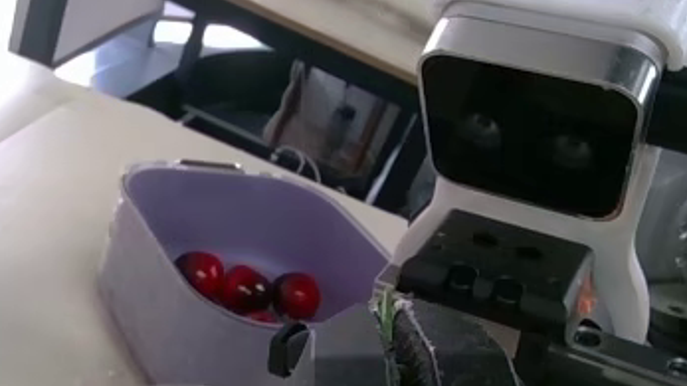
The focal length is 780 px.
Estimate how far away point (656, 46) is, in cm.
13.7
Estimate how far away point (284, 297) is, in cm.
47.1
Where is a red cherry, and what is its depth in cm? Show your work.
Location: (202, 268)
Edges: (186, 254), (221, 289)
Apparent span = √((221 - 186)² + (289 - 254)²) = 49 px
Physical span ≈ 2.9 cm
Distance = focal length · physical span / apparent span = 780 · 2.9 / 49 = 46.2 cm
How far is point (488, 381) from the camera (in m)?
0.072
